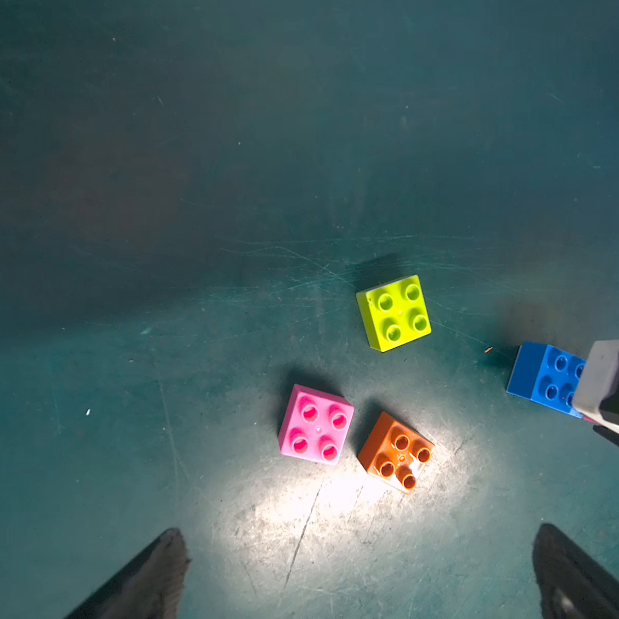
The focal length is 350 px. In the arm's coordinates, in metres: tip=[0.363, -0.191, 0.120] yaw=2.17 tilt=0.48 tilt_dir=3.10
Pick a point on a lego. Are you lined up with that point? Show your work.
Lego: at (319, 413)
Going straight down, the gripper lands at: (312, 411)
Gap right in the picture ≈ 0.004 m
Gap up in the picture ≈ -0.003 m
Picture right, in the arm's axes = (cos(yaw), sin(yaw)) = (cos(2.17), sin(2.17)) = (-0.564, 0.826)
Picture up, in the arm's axes = (-sin(yaw), cos(yaw)) = (-0.826, -0.564)
Move = gap right × picture right + gap up × picture up = 0.004 × (-0.564, 0.826) + (-0.003) × (-0.826, -0.564) = (0.000, 0.005) m
New position = tip + move = (0.363, -0.191) + (0.000, 0.005) = (0.363, -0.186) m
Length of the move = √(0.000² + 0.005²) = 0.005 m
Lined up (within 0.02 m)? 0.005 < 0.02, so yes
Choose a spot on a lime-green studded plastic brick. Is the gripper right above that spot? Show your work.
Lime-green studded plastic brick: at (391, 306)
Going straight down, the gripper lands at: (312, 411)
Gap right in the picture ≈ 0.042 m
Gap up in the picture ≈ 0.049 m
Picture right, in the arm's axes = (cos(yaw), sin(yaw)) = (cos(2.17), sin(2.17)) = (-0.564, 0.826)
Picture up, in the arm's axes = (-sin(yaw), cos(yaw)) = (-0.826, -0.564)
Move = gap right × picture right + gap up × picture up = 0.042 × (-0.564, 0.826) + 0.049 × (-0.826, -0.564) = (-0.064, 0.007) m
New position = tip + move = (0.363, -0.191) + (-0.064, 0.007) = (0.299, -0.184) m
Length of the move = √((-0.064)² + 0.007²) = 0.064 m
Lined up (within 0.02 m)? 0.064 ≥ 0.02, so no
